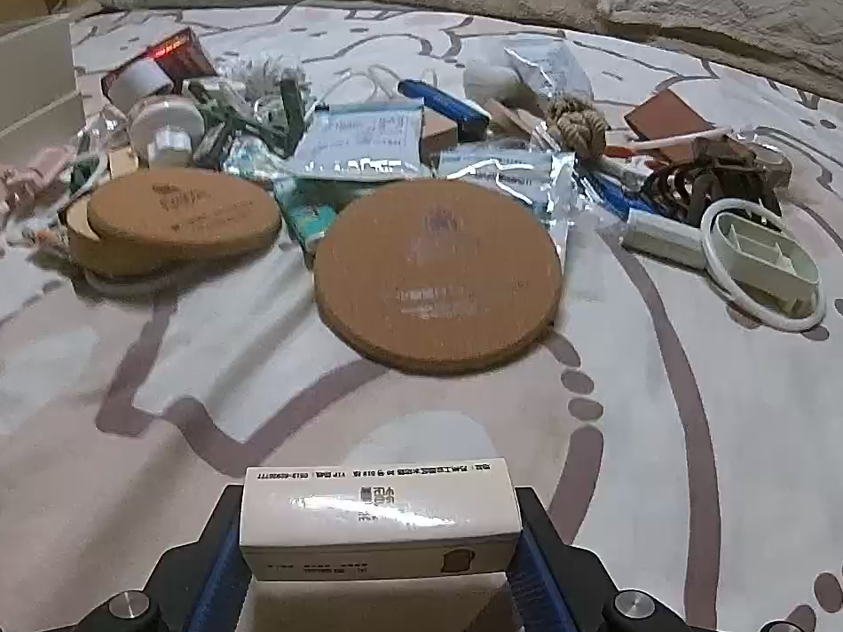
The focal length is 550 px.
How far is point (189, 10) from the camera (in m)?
0.80
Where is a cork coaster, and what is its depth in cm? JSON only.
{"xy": [432, 275], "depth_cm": 20.8}
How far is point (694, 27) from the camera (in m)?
0.61
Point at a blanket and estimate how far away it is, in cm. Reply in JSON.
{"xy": [92, 468], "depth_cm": 15.5}
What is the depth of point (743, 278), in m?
0.22
